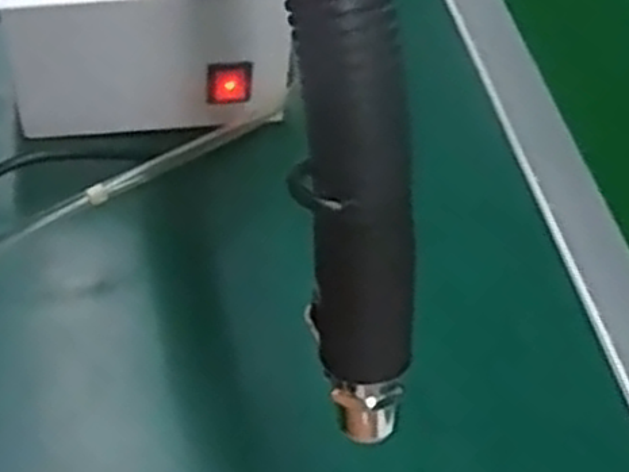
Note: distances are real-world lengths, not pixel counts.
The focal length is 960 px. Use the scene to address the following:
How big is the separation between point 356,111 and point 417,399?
0.256 metres

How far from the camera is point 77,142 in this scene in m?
0.556

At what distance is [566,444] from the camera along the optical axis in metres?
0.497

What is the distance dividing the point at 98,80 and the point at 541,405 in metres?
0.293

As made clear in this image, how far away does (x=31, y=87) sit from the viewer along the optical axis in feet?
1.718

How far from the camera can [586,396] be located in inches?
20.23

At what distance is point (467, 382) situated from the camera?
0.508m

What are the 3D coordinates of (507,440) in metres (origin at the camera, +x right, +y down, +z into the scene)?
(0.094, 0.101, 0.493)

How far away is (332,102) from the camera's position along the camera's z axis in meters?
0.271

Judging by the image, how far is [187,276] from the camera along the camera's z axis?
51.6 centimetres

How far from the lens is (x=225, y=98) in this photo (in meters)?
0.546

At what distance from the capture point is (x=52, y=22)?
1.612 ft

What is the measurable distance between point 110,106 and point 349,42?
1.018 feet

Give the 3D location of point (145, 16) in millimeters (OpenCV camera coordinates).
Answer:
(-89, -116, 501)

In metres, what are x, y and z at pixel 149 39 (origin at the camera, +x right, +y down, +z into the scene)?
(-0.089, -0.106, 0.513)

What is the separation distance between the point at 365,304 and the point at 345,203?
0.119 feet
